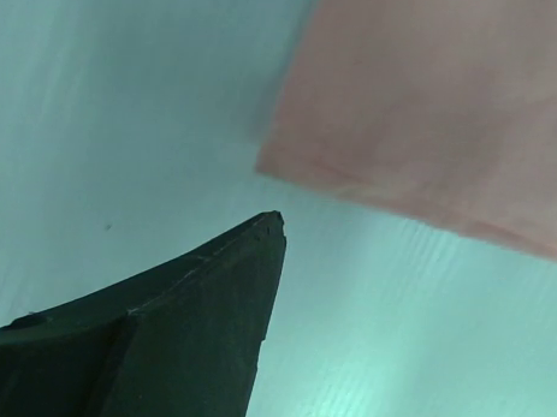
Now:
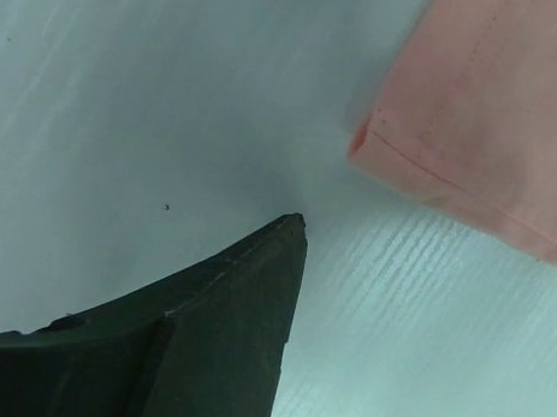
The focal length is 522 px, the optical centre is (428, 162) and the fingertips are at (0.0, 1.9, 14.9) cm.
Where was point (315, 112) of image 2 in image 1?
[219, 130]
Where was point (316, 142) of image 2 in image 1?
[226, 156]
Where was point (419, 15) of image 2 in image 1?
[298, 30]
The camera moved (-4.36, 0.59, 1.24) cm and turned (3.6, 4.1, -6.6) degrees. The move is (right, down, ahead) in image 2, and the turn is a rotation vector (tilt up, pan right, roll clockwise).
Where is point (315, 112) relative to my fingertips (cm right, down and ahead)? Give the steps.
Same point in image 1: (219, 130)
Lens distortion: small
With the camera's turn undone = (219, 130) rotated by (-3.6, -4.1, 6.6) degrees = (179, 136)
Parallax in x = 179 - 315 = -136 px
Pixels from centre = 179 - 428 = -249 px
Depth = (focal length · move right - pixels from centre · move ahead) / parallax = (522 · (-4.36) - (-249) · 1.24) / (-136) = (-2275.92 - (-308.76)) / (-136) = -1967.16 / (-136) = 14.5 cm
Right of the camera = (x - centre x) · depth / focal length = (315 - 428) · 14.5 / 522 = -3.1 cm
Down from the camera = (y - centre y) · depth / focal length = (112 - 162) · 14.5 / 522 = -1.4 cm
From the fingertips = (right, down, depth) - fingertips = (-3.1, -1.4, 14.5) - (0.0, 1.9, 14.9) = (-3.1, -3.3, -0.4) cm
Between the fingers? no
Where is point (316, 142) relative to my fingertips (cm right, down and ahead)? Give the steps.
Same point in image 1: (226, 156)
Lens distortion: small
With the camera's turn undone = (226, 156) rotated by (-3.6, -4.1, 6.6) degrees = (182, 163)
Parallax in x = 182 - 316 = -134 px
Pixels from centre = 182 - 428 = -246 px
Depth = (focal length · move right - pixels from centre · move ahead) / parallax = (522 · (-4.36) - (-246) · 1.24) / (-134) = (-2275.92 - (-305.04)) / (-134) = -1970.88 / (-134) = 14.7 cm
Right of the camera = (x - centre x) · depth / focal length = (316 - 428) · 14.7 / 522 = -3.2 cm
Down from the camera = (y - centre y) · depth / focal length = (142 - 162) · 14.7 / 522 = -0.6 cm
From the fingertips = (right, down, depth) - fingertips = (-3.2, -0.6, 14.7) - (0.0, 1.9, 14.9) = (-3.2, -2.5, -0.2) cm
Between the fingers? no
